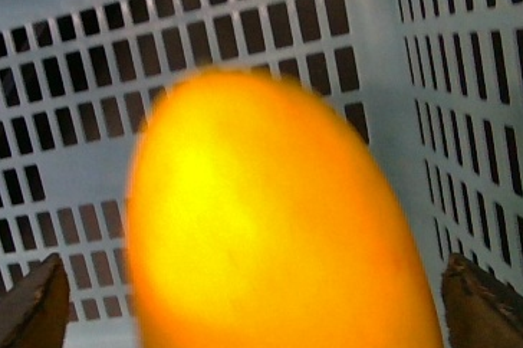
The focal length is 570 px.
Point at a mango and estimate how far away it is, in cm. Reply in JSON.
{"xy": [276, 262], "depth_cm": 8.3}
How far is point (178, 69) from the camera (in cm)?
29.8
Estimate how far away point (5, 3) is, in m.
0.296
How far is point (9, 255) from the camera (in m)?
0.338
